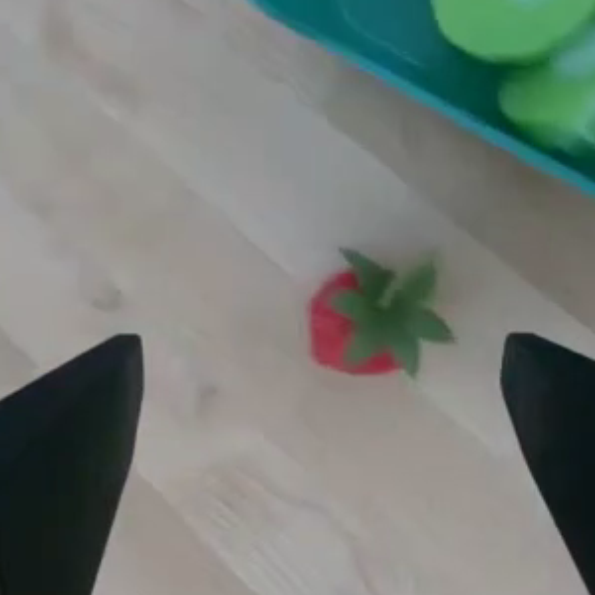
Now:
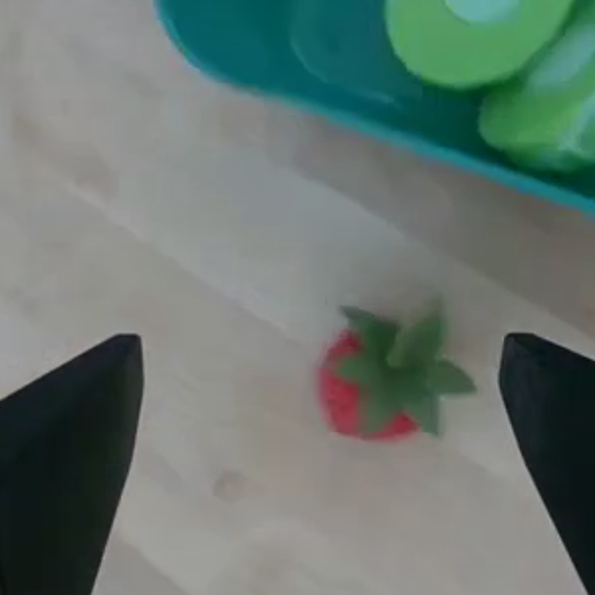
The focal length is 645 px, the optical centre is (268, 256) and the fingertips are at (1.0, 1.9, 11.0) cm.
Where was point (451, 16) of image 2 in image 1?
out of view
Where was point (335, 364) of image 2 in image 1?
[329, 298]
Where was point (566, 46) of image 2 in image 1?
[594, 36]
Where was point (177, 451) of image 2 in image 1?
[164, 360]
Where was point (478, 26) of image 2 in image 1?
[516, 4]
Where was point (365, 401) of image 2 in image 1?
[354, 334]
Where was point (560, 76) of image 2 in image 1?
[583, 64]
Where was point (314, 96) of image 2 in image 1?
[349, 42]
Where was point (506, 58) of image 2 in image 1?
[536, 38]
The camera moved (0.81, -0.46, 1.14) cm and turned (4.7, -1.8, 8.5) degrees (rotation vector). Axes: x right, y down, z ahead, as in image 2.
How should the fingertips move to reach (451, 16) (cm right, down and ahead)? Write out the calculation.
Match in image 1: out of view, so can't triangulate
Depth ≈ 15.0 cm
Right of the camera = (x − centre x) × depth / focal length = (451 − 268) × 15.0 / 645 = 4.3 cm
Down from the camera = (y − centre y) × depth / focal length = (16 − 256) × 15.0 / 645 = -5.6 cm
From the fingertips = (right, down, depth) − fingertips = (4.3, -5.6, 15.0) − (1.0, 1.9, 11.0) = (3.3, -7.5, 4.0) cm
Between the fingers? no
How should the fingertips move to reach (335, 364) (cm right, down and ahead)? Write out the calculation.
Match in image 1: (329, 298)
Lens distortion: small
With the camera's turn undone = (329, 298) rotated by (-4.7, 1.8, -8.5) degrees = (360, 340)
Parallax in x = 360 − 335 = 25 px
Pixels from centre = 360 − 268 = 92 px
Depth = (focal length × move right − pixels from centre × move ahead) / parallax = (645 × 0.81 − 92 × 1.14) / 25 = (522.45 − 104.88) / 25 = 417.57 / 25 = 16.7 cm
Right of the camera = (x − centre x) × depth / focal length = (335 − 268) × 16.7 / 645 = 1.7 cm
Down from the camera = (y − centre y) × depth / focal length = (364 − 256) × 16.7 / 645 = 2.8 cm
From the fingertips = (right, down, depth) − fingertips = (1.7, 2.8, 16.7) − (1.0, 1.9, 11.0) = (0.7, 0.9, 5.7) cm
Between the fingers? no
